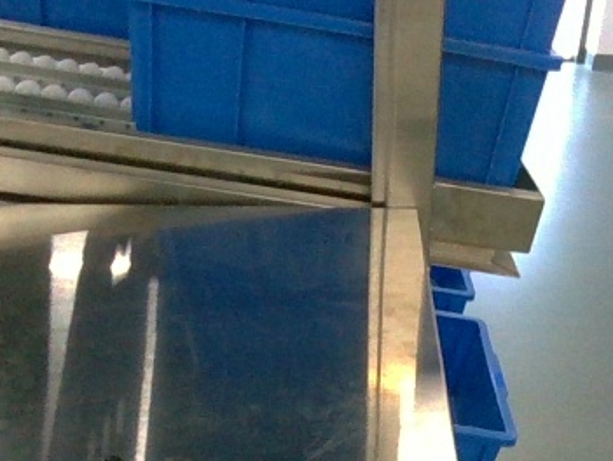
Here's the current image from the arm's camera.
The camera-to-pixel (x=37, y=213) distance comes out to 0.75 m.
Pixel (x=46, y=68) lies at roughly 1.12 m from the camera.
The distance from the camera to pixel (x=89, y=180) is 0.78 m.
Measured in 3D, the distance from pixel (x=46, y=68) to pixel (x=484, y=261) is 0.73 m.
